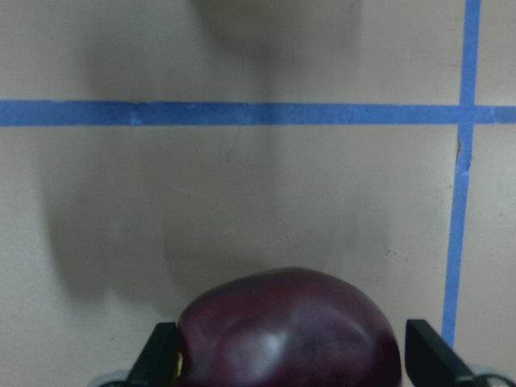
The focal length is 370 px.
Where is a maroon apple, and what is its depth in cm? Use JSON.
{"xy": [291, 326], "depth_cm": 14.0}
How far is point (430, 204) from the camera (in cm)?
20.4
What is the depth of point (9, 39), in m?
0.136
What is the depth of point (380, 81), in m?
0.183
